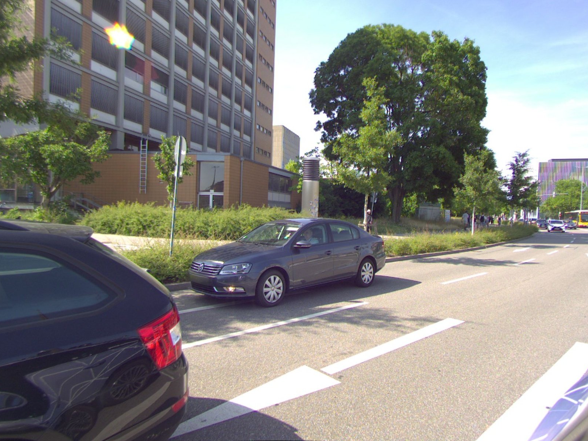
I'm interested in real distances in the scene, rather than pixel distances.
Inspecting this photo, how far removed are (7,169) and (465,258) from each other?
25.1 meters

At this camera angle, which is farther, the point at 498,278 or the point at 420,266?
the point at 420,266

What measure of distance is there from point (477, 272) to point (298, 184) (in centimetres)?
1465

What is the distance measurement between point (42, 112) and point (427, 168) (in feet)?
91.1

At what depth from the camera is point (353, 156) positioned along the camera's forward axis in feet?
42.1

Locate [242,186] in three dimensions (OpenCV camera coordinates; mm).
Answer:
(-3753, -2367, 26252)

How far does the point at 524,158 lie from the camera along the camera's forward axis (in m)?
30.2

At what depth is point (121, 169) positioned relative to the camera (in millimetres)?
26326

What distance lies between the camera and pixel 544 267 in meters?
11.8

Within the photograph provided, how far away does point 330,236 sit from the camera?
24.0ft

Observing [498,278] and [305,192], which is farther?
[305,192]

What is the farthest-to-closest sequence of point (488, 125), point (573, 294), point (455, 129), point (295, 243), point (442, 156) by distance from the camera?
point (455, 129) → point (488, 125) → point (442, 156) → point (573, 294) → point (295, 243)

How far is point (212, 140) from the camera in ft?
149

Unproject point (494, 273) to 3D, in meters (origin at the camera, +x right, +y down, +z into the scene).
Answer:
(5.56, 1.41, 10.37)

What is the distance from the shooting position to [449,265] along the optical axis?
1195cm

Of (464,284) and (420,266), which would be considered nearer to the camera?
(464,284)

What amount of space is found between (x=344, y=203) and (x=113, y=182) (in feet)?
83.6

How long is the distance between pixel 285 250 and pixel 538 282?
6.51 metres

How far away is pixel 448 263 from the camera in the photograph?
12408 millimetres

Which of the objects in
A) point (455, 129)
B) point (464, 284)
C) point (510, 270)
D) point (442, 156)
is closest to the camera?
point (464, 284)

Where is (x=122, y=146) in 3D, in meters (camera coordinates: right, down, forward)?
(-14.72, -6.09, 30.72)

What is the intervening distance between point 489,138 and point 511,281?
25976 mm

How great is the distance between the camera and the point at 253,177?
27.9 metres
